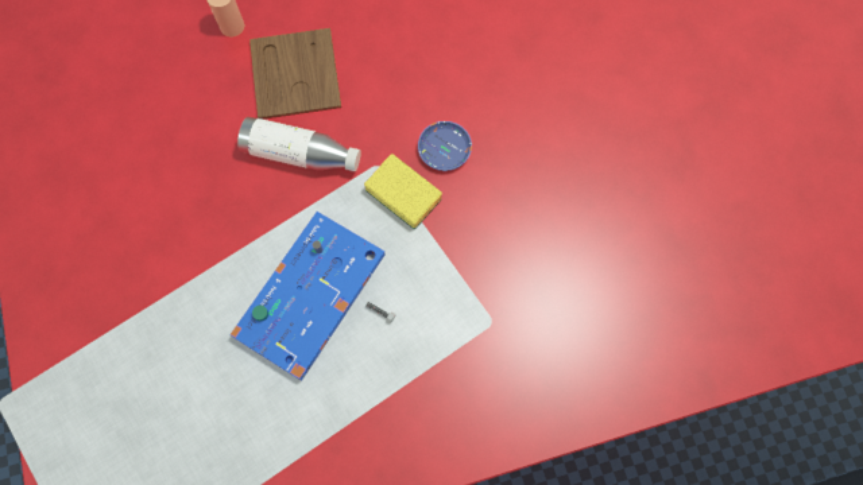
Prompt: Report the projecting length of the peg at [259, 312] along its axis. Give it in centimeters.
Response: 1.1

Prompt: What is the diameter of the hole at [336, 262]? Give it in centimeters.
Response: 1.5

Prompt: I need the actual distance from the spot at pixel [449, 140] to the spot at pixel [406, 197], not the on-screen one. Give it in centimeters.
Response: 11.4

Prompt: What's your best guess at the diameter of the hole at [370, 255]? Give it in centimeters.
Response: 1.4

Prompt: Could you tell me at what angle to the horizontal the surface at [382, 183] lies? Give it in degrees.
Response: 0

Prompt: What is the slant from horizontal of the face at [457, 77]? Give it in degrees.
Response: 0

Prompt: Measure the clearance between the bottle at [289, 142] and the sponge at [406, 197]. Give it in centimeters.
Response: 2.2

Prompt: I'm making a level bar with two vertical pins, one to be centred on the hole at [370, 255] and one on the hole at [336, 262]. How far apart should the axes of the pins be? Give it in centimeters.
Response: 4.5

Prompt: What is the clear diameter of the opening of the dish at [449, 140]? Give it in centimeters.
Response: 7.1

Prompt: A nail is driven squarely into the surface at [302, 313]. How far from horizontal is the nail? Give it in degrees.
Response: 90

